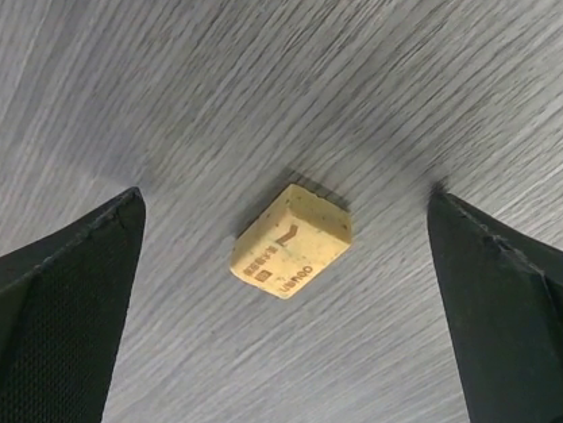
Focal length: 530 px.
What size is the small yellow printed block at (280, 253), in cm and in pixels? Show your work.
True span ≈ 3.5 cm
Endpoints: (250, 284), (332, 203)
Apparent span = sqrt((332 - 250)^2 + (284 - 203)^2) = 115 px
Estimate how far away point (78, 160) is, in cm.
14.9
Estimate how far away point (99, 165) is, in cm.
15.0
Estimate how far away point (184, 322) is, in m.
0.195
